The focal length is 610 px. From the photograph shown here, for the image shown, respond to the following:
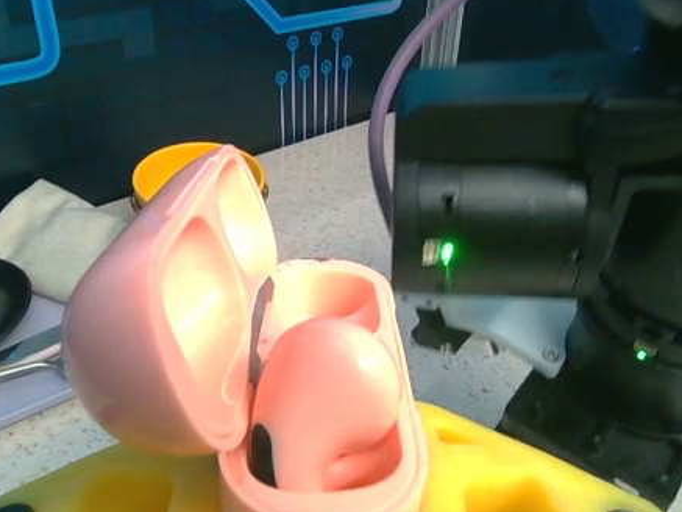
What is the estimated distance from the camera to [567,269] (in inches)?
6.75

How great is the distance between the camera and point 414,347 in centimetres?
46.0

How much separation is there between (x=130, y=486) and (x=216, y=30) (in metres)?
0.64

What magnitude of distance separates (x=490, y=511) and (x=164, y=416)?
0.126 feet

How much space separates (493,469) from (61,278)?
47.6 cm

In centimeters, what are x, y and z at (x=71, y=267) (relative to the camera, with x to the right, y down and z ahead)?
(-22.0, 1.0, 48.5)

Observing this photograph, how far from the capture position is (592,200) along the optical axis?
0.537 ft

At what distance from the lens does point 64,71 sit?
54.2cm

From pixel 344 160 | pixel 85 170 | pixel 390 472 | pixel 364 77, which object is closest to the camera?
pixel 390 472

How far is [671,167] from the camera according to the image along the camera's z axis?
0.530 feet

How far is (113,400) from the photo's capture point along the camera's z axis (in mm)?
52

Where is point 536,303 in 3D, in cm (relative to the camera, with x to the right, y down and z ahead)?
(8.1, 2.0, 26.0)

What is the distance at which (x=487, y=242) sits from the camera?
169 millimetres

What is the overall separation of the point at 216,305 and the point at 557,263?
0.415 feet

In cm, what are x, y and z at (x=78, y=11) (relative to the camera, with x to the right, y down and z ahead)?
(-23.9, -22.3, 52.9)

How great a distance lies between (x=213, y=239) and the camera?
0.07 metres

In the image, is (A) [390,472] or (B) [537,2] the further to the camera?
(B) [537,2]

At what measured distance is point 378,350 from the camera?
0.202 ft

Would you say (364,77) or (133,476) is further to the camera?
(364,77)

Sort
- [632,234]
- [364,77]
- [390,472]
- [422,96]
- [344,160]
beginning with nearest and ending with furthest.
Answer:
[390,472] < [422,96] < [632,234] < [344,160] < [364,77]

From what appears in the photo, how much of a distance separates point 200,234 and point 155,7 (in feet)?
1.92

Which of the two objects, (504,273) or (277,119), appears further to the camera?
(277,119)

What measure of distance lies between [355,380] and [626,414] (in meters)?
0.20
